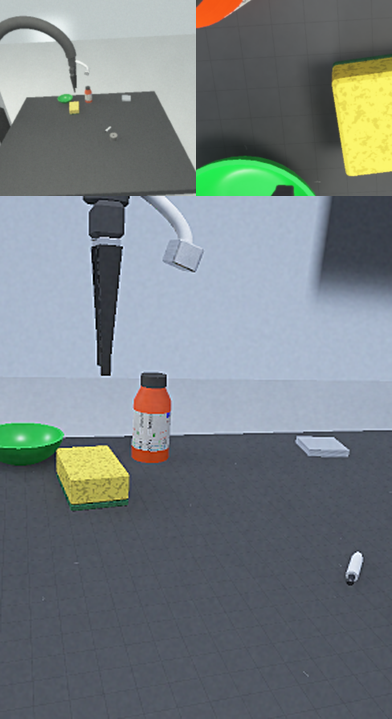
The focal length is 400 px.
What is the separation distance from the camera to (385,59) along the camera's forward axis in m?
0.211

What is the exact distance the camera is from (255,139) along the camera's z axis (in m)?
0.249

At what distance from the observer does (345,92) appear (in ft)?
0.645

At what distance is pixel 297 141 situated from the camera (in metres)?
0.247

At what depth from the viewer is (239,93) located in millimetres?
239

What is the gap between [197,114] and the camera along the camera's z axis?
24.6 centimetres

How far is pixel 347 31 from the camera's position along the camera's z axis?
0.718 feet

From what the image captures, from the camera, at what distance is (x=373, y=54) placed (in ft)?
0.729
